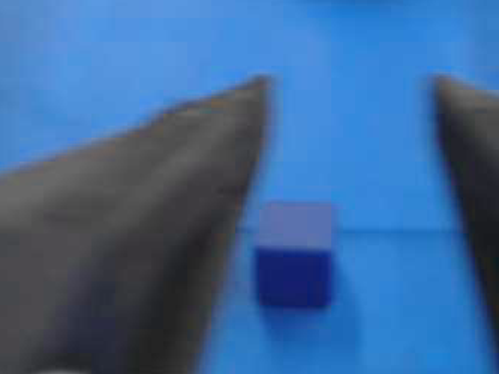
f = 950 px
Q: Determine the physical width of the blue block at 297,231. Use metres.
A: 0.039 m
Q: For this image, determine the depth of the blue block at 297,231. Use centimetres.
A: 48.9 cm
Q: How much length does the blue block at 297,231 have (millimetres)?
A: 54 mm
